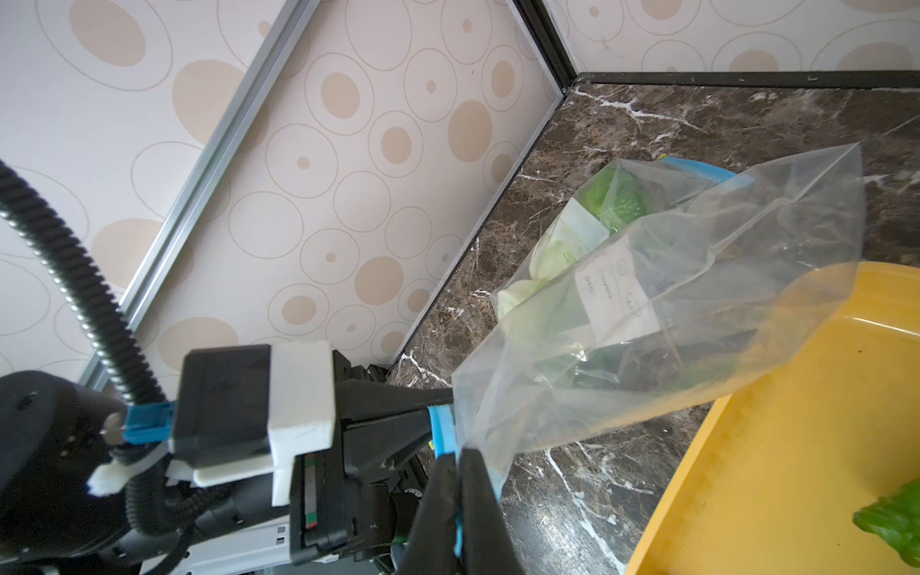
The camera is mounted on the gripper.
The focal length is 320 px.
<question>left or right of the jaws: the yellow tray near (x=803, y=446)</question>
<answer>Right</answer>
<question>remaining gripper advance to the yellow tray in centimetres?</question>
<answer>Approximately 13.4 centimeters</answer>
